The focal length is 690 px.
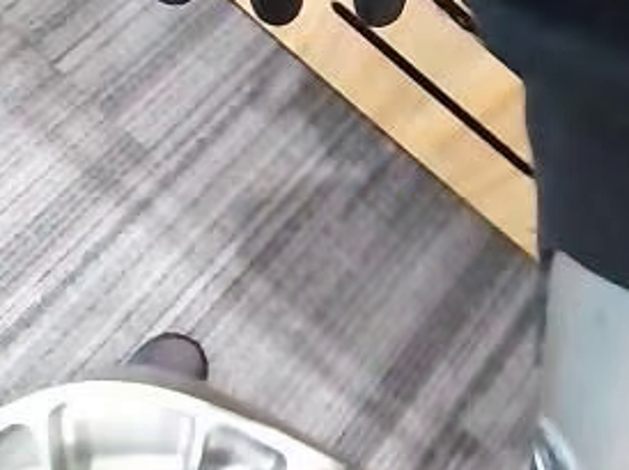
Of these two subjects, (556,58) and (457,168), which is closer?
(556,58)

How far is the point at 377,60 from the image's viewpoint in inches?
20.85

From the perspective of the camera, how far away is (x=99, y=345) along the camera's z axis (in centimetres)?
60.3

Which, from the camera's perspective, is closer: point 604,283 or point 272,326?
point 604,283

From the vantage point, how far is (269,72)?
68.2 cm

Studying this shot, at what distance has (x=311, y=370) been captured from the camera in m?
0.63

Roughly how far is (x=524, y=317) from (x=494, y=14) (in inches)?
25.18

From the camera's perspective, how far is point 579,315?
0.08m

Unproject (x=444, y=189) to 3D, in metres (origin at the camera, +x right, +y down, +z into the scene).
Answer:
(0.130, -0.047, 0.684)

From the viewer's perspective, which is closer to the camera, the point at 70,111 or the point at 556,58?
the point at 556,58

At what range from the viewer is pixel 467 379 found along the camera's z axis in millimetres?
648

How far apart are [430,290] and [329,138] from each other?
17.6cm

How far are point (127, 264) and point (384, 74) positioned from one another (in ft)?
0.92

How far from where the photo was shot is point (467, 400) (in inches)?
25.37

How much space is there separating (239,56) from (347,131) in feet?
0.43

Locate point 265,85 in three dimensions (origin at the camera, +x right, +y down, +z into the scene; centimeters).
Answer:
(-4.9, -14.9, 67.8)

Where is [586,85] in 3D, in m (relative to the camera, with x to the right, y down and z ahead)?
(0.025, -0.014, 0.062)

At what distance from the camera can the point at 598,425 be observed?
0.287 feet

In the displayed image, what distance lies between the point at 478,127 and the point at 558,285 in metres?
0.45

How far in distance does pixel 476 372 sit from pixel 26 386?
0.39m

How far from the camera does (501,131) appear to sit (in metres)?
0.49
